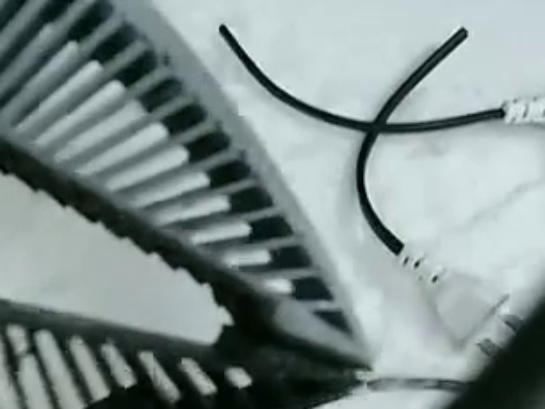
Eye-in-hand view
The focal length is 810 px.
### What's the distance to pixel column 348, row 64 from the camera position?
~350 mm

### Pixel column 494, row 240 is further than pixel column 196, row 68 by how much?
~203 mm

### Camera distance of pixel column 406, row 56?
~357 mm

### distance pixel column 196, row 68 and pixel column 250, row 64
~249 mm

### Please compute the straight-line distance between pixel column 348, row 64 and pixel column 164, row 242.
~264 mm

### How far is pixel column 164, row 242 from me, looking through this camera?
~97 mm

